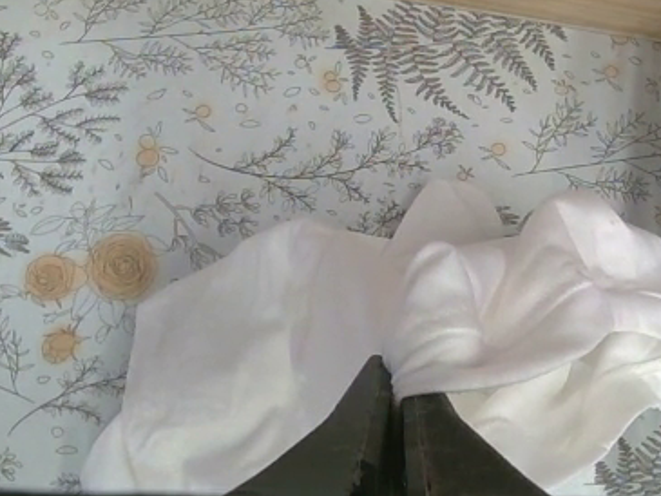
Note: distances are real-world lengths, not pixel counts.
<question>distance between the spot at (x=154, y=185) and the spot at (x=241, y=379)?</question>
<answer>Close to 13.2 cm.</answer>
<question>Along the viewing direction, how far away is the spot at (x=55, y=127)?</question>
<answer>Approximately 43.3 cm.</answer>
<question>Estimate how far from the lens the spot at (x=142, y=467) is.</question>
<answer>Somewhere near 36.1 cm.</answer>
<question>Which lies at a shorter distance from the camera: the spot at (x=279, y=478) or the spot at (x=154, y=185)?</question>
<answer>the spot at (x=279, y=478)</answer>
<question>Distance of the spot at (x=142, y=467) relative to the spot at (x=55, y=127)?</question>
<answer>It comes to 20.5 cm.</answer>
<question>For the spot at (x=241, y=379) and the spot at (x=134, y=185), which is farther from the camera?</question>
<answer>The spot at (x=134, y=185), by depth.</answer>
